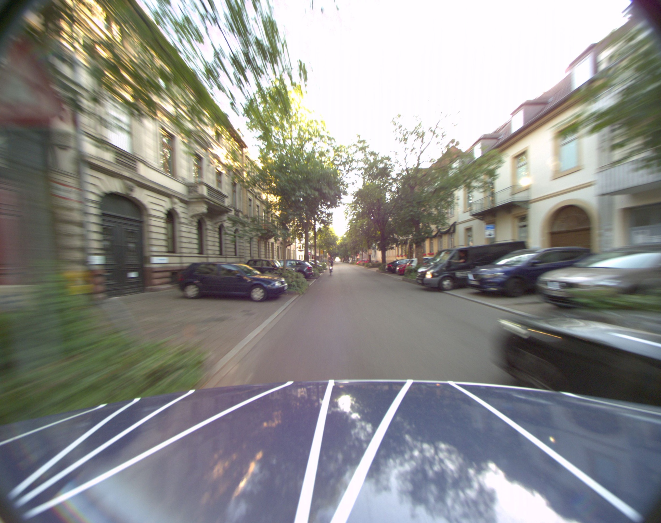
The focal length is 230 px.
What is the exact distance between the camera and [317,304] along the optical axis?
9060 millimetres

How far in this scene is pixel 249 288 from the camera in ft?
27.6

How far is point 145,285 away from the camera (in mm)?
10276

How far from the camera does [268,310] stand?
789cm

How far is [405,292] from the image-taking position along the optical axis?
471 inches

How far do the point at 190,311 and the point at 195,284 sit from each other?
1.47 meters

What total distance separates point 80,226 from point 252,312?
20.3 feet

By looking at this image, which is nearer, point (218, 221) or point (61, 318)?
point (61, 318)

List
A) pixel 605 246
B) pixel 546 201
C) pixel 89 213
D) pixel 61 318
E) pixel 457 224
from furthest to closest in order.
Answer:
pixel 457 224 > pixel 546 201 > pixel 605 246 > pixel 89 213 > pixel 61 318

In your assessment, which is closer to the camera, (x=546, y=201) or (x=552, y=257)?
(x=552, y=257)

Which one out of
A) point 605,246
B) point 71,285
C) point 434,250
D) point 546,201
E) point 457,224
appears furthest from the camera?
point 434,250

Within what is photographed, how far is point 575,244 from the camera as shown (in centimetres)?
1138

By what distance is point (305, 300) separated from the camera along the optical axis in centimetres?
991

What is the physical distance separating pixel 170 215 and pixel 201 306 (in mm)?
6715

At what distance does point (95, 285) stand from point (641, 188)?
18617 millimetres

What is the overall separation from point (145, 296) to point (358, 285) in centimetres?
1103

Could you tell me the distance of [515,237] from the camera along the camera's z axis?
14.9 metres

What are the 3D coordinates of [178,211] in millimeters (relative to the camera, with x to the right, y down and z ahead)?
(-8072, -2777, 12254)

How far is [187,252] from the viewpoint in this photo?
42.1ft

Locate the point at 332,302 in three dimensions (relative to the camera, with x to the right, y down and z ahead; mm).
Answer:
(34, 1517, 9116)

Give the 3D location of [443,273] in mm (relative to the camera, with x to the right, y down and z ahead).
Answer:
(5063, 427, 10481)

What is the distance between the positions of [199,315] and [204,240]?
369 inches

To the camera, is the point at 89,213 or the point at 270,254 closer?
the point at 89,213
